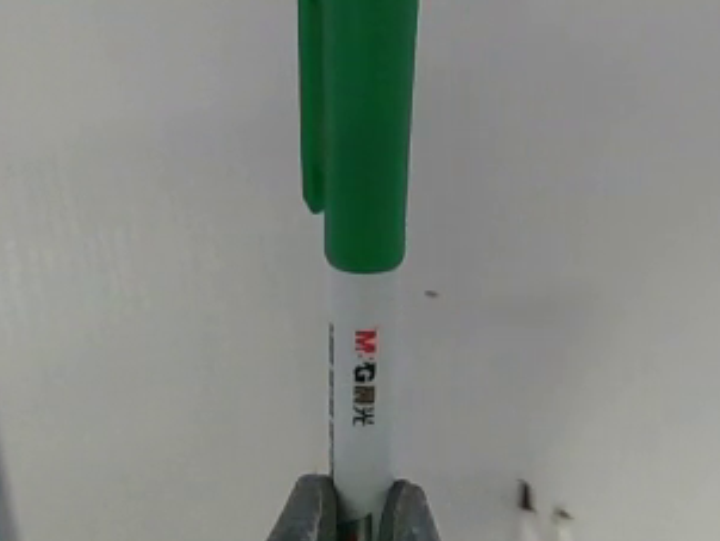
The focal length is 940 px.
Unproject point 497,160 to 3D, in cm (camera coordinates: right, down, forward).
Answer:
(3.4, -2.7, 23.7)

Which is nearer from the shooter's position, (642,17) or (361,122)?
(361,122)

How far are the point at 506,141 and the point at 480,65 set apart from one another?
2.0cm

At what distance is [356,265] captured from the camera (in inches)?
4.77

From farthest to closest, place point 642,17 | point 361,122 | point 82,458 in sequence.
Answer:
point 642,17 > point 82,458 > point 361,122

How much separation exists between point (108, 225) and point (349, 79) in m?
0.119

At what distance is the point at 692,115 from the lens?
24.9 centimetres

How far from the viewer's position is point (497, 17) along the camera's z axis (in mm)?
244

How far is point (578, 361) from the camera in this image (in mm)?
230

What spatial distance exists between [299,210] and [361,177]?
109 millimetres

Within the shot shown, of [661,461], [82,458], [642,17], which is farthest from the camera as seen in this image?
[642,17]

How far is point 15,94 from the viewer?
0.220 m

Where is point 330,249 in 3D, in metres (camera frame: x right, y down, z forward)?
(-0.004, -0.003, 0.122)

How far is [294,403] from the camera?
21.6 centimetres

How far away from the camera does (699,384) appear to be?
234mm

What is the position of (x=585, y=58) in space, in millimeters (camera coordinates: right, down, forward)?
(58, -54, 246)

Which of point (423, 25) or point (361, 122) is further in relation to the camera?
point (423, 25)

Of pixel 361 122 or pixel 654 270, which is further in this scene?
pixel 654 270

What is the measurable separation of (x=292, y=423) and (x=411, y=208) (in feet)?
0.195

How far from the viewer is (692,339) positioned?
0.776 ft

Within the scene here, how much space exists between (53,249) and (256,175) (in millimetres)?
49

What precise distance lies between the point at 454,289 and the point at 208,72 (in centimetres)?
7.7

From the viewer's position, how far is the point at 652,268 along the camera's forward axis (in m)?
0.238
